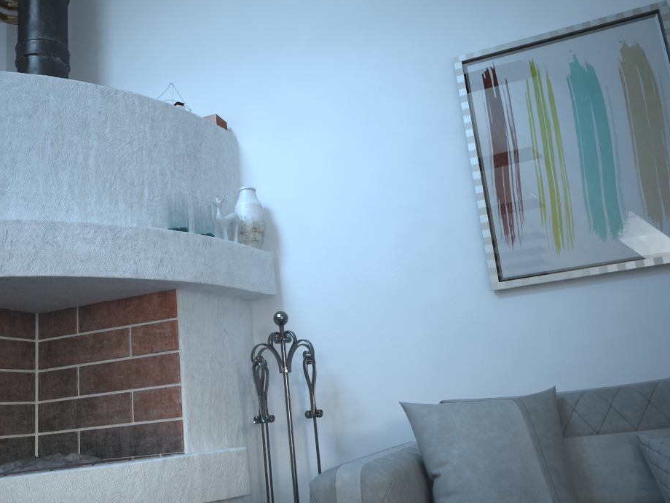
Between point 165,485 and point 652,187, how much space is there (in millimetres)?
2377

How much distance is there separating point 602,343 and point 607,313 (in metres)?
0.13

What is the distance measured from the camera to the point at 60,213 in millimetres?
2670

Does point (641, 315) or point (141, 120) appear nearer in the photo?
point (641, 315)

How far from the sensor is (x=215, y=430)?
113 inches

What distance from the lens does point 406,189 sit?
3.22 m

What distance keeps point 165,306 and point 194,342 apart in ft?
0.68

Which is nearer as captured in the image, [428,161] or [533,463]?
[533,463]

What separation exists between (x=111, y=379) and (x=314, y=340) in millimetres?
974

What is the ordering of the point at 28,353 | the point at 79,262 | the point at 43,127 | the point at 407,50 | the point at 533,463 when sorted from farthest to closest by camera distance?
1. the point at 407,50
2. the point at 28,353
3. the point at 43,127
4. the point at 79,262
5. the point at 533,463

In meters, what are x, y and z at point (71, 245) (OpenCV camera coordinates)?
(-1.03, -0.02, 2.51)

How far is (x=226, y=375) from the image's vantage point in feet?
9.89

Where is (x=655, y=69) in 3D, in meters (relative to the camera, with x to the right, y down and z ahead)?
(1.43, -0.81, 2.92)

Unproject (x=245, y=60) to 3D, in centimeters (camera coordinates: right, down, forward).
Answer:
(-51, -108, 368)

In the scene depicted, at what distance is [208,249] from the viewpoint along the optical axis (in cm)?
291

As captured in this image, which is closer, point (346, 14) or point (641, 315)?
point (641, 315)

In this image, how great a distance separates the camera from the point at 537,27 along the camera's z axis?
3172 millimetres

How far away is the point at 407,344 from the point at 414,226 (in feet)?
1.88

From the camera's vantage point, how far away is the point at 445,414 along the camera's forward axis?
206 centimetres

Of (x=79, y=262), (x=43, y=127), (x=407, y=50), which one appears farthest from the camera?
(x=407, y=50)

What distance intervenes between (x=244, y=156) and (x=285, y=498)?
1794 mm

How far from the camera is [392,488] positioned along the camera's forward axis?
67.7 inches

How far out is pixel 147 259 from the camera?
2.68 m
